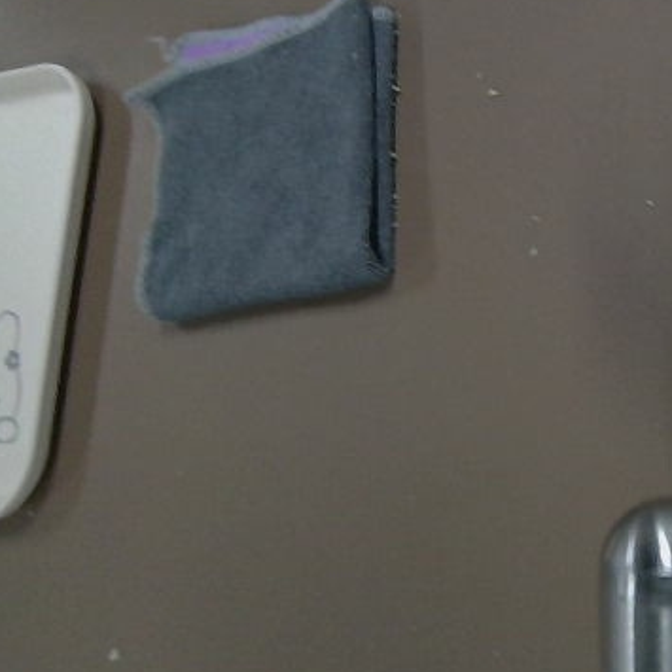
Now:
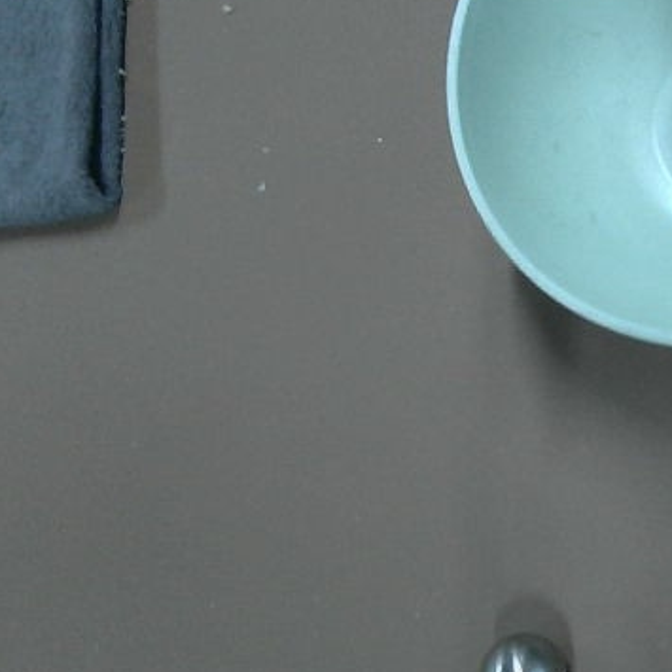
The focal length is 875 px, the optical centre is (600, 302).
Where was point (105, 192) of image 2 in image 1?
[382, 262]
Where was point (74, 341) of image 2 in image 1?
[351, 404]
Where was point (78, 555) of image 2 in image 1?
[358, 610]
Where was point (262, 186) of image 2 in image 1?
[533, 251]
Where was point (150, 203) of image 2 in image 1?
[423, 272]
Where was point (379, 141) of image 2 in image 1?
[649, 203]
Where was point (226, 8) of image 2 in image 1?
[492, 92]
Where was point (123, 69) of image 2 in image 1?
[394, 152]
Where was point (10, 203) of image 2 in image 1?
[294, 277]
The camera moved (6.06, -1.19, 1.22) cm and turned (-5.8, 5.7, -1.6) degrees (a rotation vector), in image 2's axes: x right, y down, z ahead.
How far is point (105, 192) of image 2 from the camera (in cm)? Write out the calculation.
In image 1: (382, 262)
Lens distortion: small
Corrected for the turn = (382, 262) rotated by (5.8, -5.7, 1.6) degrees = (287, 162)
Parallax in x = 287 - 105 = 182 px
Pixels from centre = 287 - 600 = -313 px
Depth = (focal length * move right - pixels from centre * move ahead) / parallax = (875 * 6.06 - (-313) * 1.22) / 182 = (5302.5 - (-381.86)) / 182 = 5684.36 / 182 = 31.2 cm
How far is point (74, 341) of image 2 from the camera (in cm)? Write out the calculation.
In image 1: (351, 404)
Lens distortion: small
Corrected for the turn = (351, 404) rotated by (5.8, -5.7, 1.6) degrees = (254, 308)
Parallax in x = 254 - 74 = 180 px
Pixels from centre = 254 - 600 = -346 px
Depth = (focal length * move right - pixels from centre * move ahead) / parallax = (875 * 6.06 - (-346) * 1.22) / 180 = (5302.5 - (-422.12)) / 180 = 5724.62 / 180 = 31.8 cm
